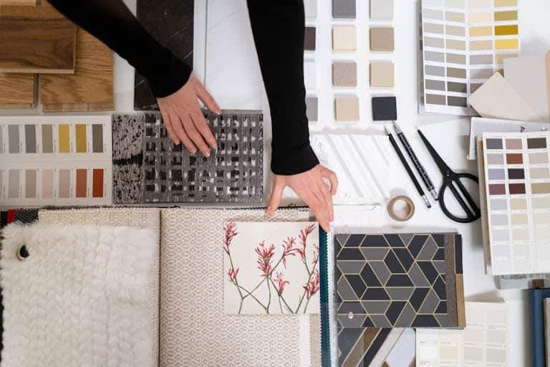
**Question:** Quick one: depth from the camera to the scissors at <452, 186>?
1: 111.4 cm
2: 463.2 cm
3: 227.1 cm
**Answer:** 1: 111.4 cm

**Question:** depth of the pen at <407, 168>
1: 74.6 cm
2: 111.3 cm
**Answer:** 2: 111.3 cm

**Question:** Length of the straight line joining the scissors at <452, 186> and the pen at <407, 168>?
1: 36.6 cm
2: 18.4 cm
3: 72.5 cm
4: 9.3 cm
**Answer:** 4: 9.3 cm

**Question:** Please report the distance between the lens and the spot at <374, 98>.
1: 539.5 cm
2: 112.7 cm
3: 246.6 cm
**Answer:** 2: 112.7 cm

